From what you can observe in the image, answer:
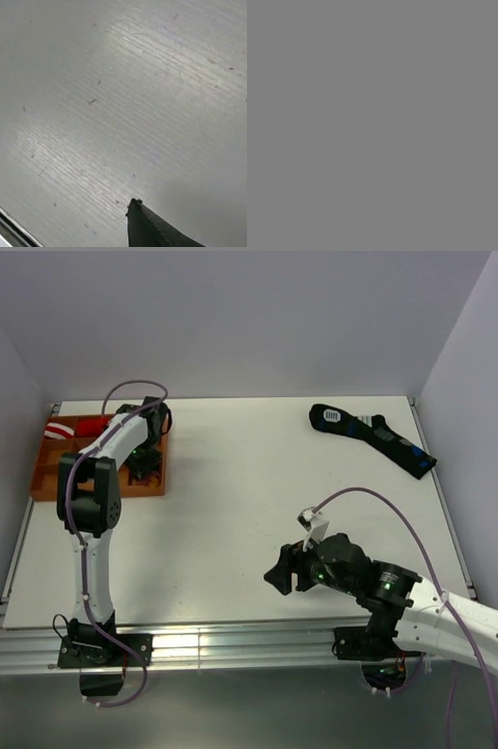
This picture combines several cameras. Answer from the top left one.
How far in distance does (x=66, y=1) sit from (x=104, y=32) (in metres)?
0.043

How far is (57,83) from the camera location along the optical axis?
0.289 m

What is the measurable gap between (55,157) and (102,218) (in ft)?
0.188

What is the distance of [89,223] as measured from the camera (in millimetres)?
263

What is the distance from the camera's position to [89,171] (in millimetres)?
270

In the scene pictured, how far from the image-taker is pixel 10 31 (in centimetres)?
31.1

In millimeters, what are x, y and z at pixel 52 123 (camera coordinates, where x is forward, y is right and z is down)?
(285, -53, 0)

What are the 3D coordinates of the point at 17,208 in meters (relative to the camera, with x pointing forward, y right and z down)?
(0.284, -0.081, 0.066)

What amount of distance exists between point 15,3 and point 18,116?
9.4cm

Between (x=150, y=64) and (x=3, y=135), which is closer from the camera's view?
(x=150, y=64)

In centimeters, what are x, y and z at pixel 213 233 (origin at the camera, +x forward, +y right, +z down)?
(23.6, 5.4, 6.6)

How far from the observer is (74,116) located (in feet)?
0.918

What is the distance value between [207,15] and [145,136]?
0.085 meters

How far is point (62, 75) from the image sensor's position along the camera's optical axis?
288 mm

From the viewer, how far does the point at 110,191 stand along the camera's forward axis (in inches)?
10.31

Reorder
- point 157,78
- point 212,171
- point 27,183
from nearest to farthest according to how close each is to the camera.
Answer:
point 212,171 → point 157,78 → point 27,183

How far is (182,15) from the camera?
0.869 feet

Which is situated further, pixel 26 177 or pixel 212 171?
pixel 26 177

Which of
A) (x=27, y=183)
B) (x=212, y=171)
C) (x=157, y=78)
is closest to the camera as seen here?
(x=212, y=171)

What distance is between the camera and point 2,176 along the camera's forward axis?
0.964 ft

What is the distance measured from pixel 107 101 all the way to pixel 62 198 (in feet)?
0.252

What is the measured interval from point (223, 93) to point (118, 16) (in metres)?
0.091

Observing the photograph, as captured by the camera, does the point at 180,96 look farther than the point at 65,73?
No
